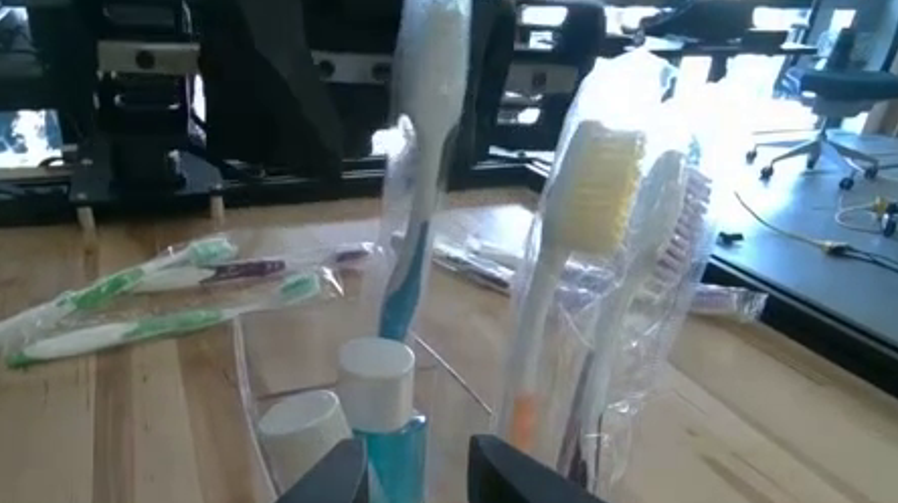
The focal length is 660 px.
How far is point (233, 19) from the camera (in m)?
0.188
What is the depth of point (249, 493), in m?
0.277
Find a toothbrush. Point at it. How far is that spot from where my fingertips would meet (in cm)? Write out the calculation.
Where the fingertips would meet: pixel (427, 459), depth ≈ 10.9 cm
Toothbrush: pixel (83, 340), depth ≈ 37.0 cm
Ahead = object depth - fingertip depth = 37.0 - 10.9 = 26.1 cm
Right of the fingertips ≈ -17.0 cm
Down from the fingertips ≈ -2.3 cm
Distance = sqrt(ahead^2 + right^2 + down^2) = sqrt(26.1^2 + (-17.0)^2 + (-2.3)^2) = 31.2 cm
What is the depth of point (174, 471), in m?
0.287
